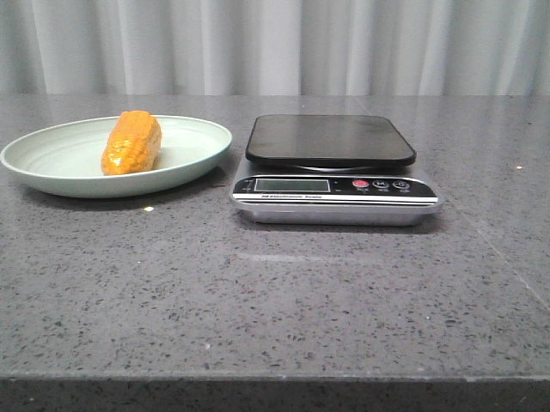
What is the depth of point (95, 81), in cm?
80.0
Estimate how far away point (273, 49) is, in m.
0.742
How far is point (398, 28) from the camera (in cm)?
78.9
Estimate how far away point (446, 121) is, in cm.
85.4
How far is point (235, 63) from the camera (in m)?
0.793
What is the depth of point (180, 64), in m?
0.822
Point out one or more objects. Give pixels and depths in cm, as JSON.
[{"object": "white pleated curtain", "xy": [48, 47], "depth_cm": 73.6}, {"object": "silver black kitchen scale", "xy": [330, 170], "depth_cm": 33.1}, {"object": "pale green plate", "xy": [65, 158], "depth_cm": 42.5}]
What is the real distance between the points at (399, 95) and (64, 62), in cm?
62.3
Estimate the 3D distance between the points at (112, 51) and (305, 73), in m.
0.376
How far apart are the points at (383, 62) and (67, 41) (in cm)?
57.3
